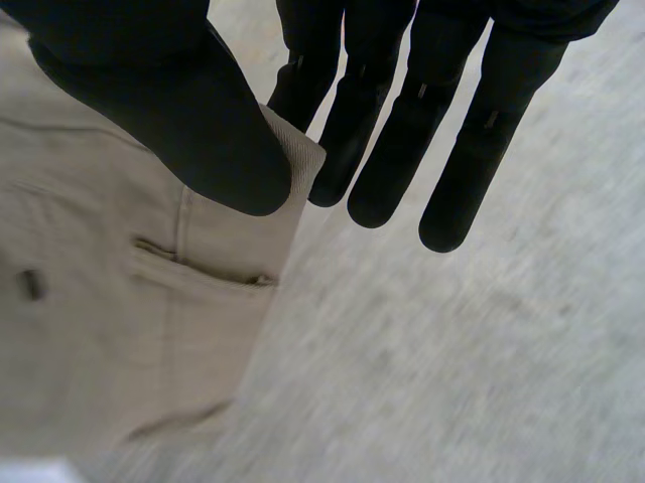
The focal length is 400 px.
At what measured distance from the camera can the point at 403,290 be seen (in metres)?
0.581

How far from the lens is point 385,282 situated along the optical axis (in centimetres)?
58.9

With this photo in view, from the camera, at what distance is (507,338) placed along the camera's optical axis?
1.769 feet

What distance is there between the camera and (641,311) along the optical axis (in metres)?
0.523

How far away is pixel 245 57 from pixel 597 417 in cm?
81.1

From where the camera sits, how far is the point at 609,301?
533 mm

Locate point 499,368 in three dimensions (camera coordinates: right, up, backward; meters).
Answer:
(0.242, -0.176, -0.530)

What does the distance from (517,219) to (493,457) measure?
12.85 inches

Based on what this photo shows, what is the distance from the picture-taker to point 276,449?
0.544m

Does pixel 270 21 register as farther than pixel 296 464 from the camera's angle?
Yes

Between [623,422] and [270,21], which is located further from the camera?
[270,21]

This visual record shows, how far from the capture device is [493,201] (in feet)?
1.970

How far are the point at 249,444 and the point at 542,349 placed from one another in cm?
42.1

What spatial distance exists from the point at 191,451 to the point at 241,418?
85mm

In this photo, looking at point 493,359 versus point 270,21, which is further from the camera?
point 270,21

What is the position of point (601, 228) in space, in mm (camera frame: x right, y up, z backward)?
(405, 13, -564)

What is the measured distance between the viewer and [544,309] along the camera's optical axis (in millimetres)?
543

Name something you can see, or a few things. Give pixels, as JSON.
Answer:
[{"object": "shorts", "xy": [122, 322]}]
